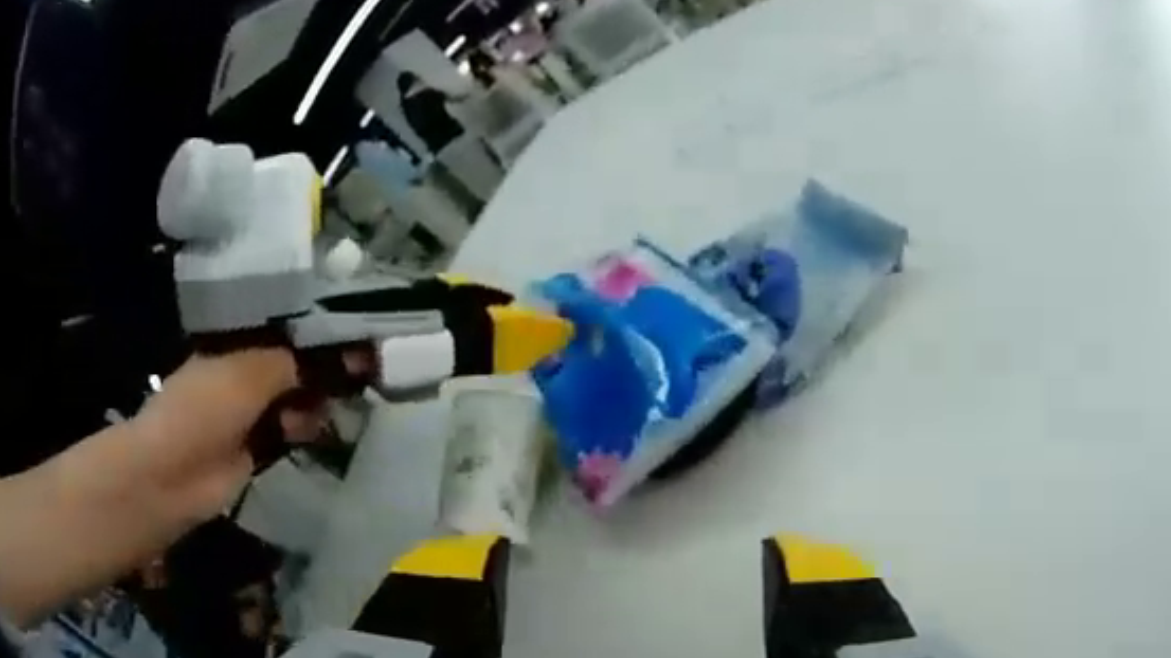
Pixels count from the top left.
The width of the blue packet @ (x=661, y=354) is 10.4 cm.
